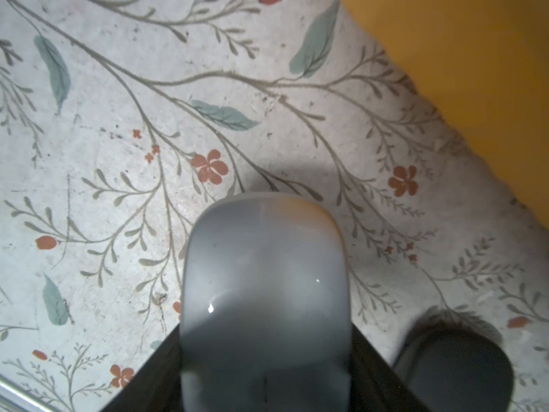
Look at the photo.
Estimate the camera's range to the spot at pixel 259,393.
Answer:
about 7.0 centimeters
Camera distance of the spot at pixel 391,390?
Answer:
about 6.5 centimeters
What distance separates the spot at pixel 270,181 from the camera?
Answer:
about 11.0 centimeters
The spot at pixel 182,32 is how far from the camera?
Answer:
about 9.3 centimeters
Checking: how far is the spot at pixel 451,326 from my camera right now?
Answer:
about 13.2 centimeters
